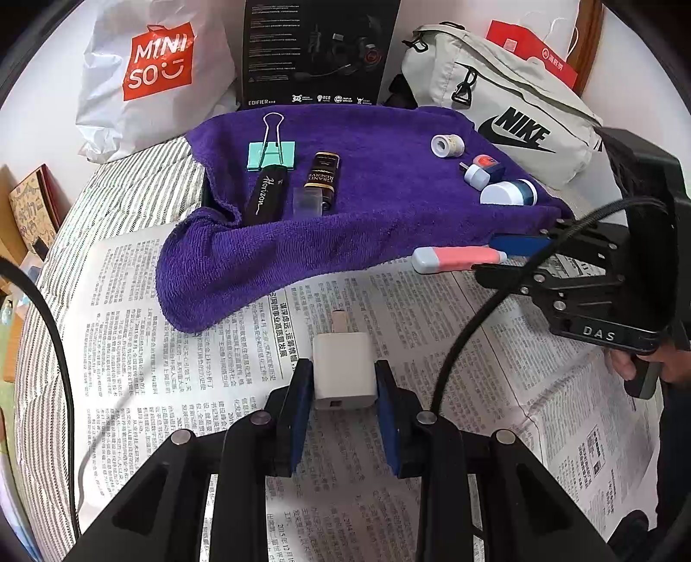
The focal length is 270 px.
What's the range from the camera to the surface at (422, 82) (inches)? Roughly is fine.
12
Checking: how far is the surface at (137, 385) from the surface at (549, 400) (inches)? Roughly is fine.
10
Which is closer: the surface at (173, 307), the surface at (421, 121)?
surface at (173, 307)
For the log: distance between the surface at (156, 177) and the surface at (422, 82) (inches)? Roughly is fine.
16
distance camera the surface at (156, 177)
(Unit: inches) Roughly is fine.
8
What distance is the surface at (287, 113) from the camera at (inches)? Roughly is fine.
9
